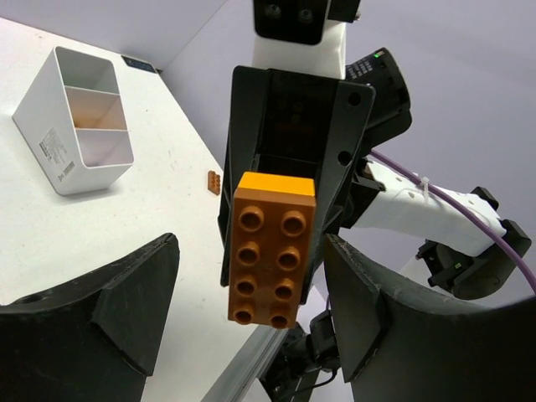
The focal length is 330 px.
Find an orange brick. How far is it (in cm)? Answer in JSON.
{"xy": [272, 210], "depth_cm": 12.6}
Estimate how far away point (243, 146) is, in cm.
18.6
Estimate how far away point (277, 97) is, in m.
0.200
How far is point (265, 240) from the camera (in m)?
0.132
